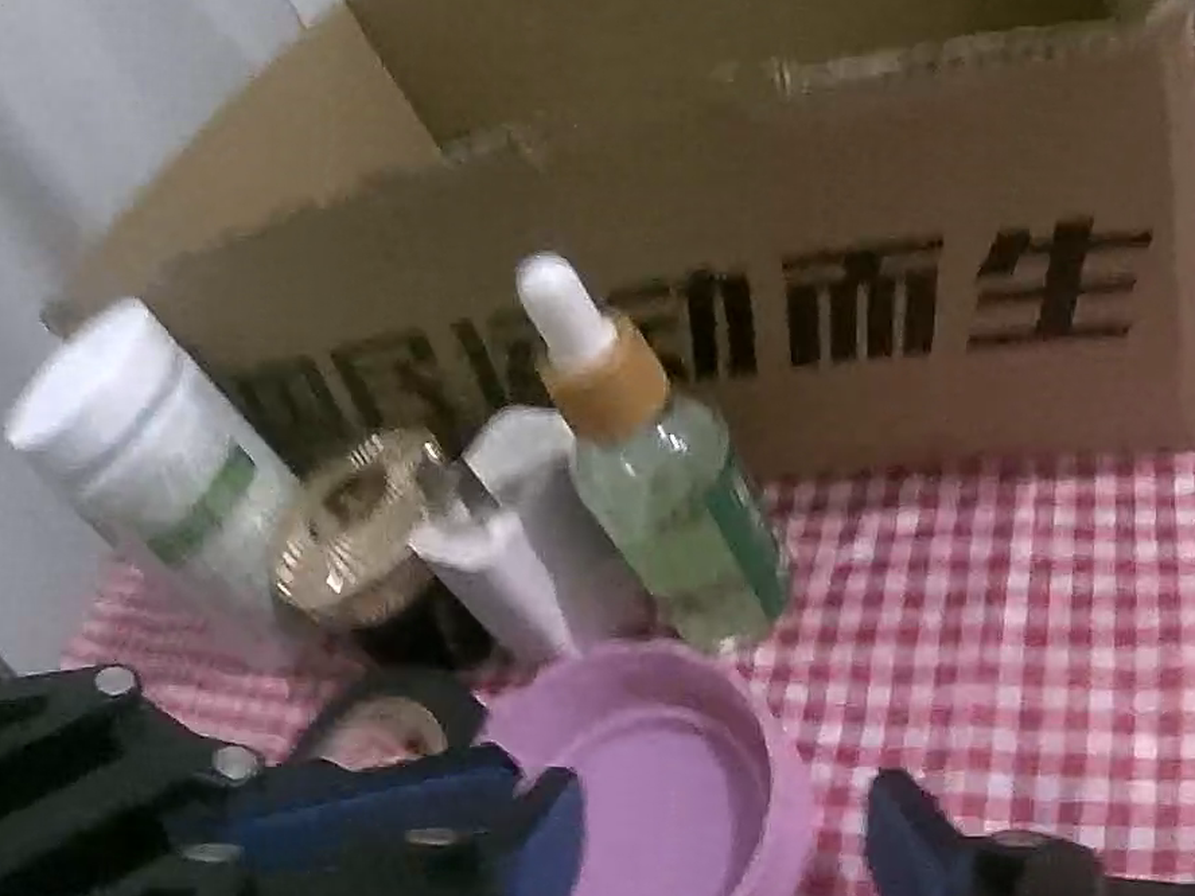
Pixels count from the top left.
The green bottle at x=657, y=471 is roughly 3.1cm across.
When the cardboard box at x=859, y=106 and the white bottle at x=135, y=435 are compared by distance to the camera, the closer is the cardboard box.
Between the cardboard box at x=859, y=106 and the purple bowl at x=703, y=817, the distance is 12.6cm.
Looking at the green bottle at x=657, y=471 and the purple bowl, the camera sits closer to the purple bowl.
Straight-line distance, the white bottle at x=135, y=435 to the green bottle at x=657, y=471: 13.9cm.
